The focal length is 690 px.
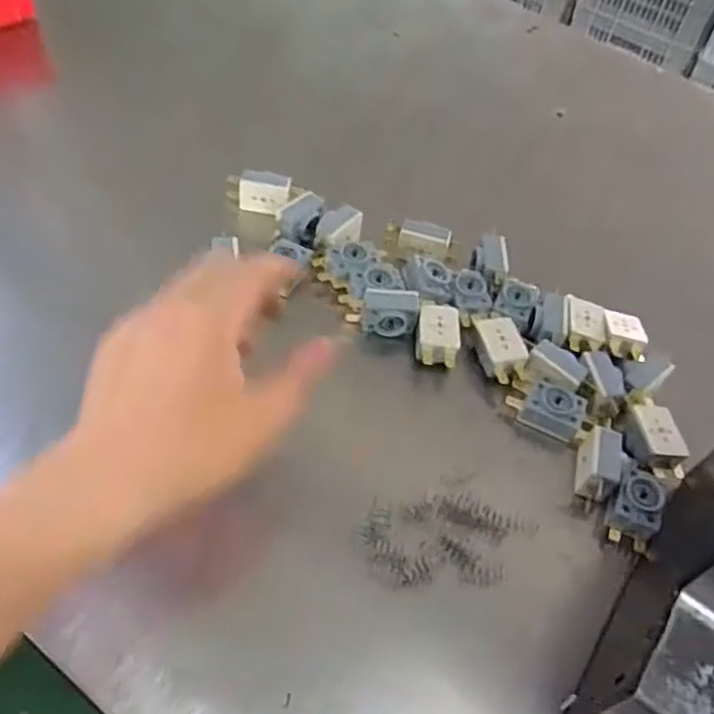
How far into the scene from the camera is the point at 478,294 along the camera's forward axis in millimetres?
498

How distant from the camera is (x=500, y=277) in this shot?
19.96 inches

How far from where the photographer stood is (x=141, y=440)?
298mm

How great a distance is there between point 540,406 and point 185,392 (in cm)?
23.8

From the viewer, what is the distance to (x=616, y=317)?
0.496 m

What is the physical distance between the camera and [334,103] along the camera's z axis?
2.815ft

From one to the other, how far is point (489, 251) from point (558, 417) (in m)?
0.143

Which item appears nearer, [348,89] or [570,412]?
[570,412]

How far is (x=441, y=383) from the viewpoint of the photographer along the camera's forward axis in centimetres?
47.1

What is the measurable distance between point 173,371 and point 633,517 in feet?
0.895

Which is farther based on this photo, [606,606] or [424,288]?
[424,288]

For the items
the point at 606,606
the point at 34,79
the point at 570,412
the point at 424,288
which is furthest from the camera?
the point at 34,79

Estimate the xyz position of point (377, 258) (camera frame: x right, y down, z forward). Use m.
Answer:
(0.015, -0.074, 0.513)

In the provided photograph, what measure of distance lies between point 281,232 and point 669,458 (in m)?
0.308

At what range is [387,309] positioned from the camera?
18.41 inches

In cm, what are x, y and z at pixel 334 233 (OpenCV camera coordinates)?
(-1.6, -9.1, 50.9)

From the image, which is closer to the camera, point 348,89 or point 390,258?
point 390,258

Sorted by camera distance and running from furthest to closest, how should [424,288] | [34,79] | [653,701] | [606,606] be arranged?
[34,79] → [424,288] → [606,606] → [653,701]

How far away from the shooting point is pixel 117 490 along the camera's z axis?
292 millimetres

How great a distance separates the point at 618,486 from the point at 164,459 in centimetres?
26.4

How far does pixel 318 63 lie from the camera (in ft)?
2.785

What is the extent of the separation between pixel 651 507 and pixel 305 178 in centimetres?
65.3

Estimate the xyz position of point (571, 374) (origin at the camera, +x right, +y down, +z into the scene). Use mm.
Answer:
(141, 11, 452)
